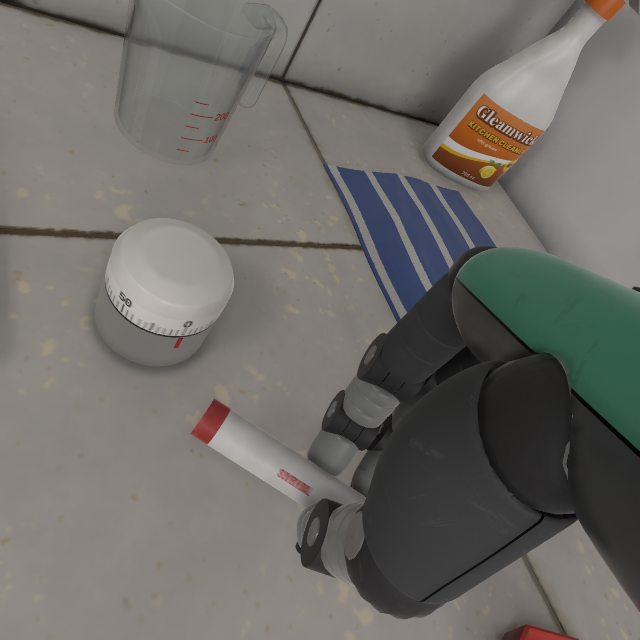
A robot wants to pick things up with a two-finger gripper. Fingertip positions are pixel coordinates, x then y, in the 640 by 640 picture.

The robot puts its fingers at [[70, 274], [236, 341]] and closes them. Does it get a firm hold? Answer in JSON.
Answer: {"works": true}

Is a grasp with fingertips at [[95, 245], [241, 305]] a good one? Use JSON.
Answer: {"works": true}

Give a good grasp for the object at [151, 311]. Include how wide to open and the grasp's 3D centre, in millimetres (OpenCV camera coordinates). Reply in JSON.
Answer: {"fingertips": [[86, 261], [236, 324]], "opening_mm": 83, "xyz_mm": [-83, -14, 261]}

